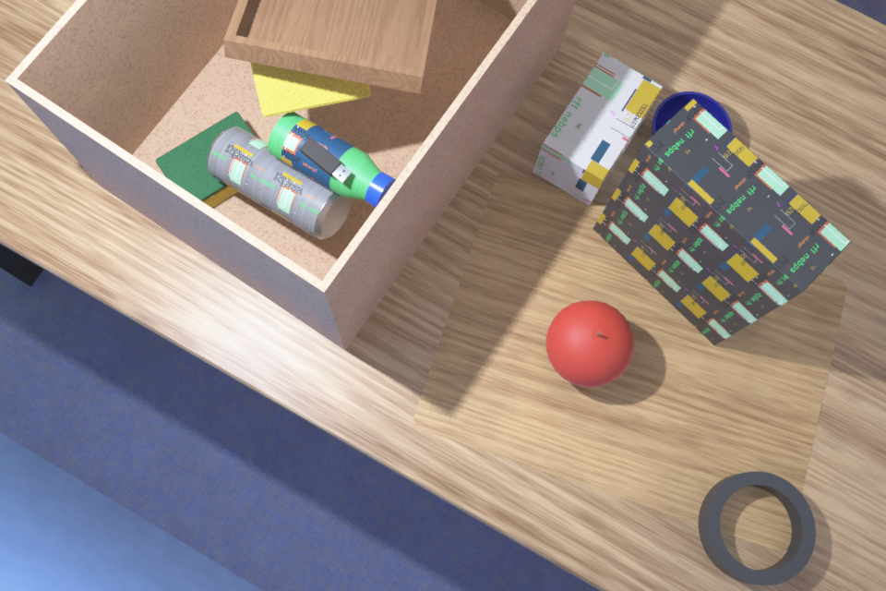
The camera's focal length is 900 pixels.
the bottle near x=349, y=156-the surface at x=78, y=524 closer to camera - The bottle near x=349, y=156
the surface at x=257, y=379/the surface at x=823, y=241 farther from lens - The surface at x=257, y=379
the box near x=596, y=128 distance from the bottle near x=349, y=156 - 24.8cm
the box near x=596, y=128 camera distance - 86.1cm
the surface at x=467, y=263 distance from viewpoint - 89.6cm
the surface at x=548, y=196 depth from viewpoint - 91.7cm
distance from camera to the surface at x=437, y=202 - 84.9cm
